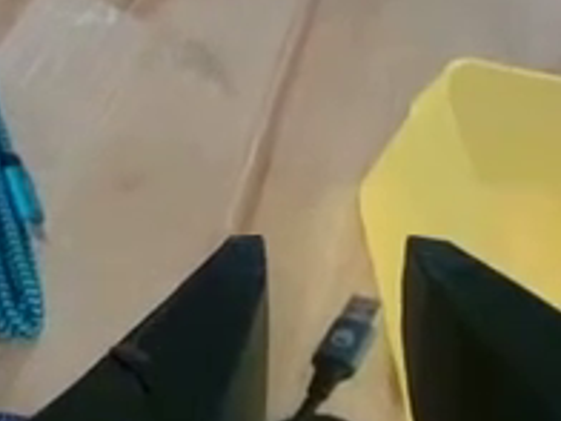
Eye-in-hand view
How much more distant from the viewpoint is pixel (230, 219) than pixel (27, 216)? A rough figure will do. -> Estimated 5 cm.
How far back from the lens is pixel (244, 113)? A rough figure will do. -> Close to 35 cm.
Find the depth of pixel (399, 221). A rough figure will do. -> Its depth is about 33 cm.
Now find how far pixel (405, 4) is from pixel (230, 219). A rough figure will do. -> Roughly 16 cm in a straight line.
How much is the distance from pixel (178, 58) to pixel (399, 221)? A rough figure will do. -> It's about 10 cm.
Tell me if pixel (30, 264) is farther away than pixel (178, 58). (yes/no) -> no
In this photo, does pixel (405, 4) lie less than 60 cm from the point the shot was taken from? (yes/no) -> yes
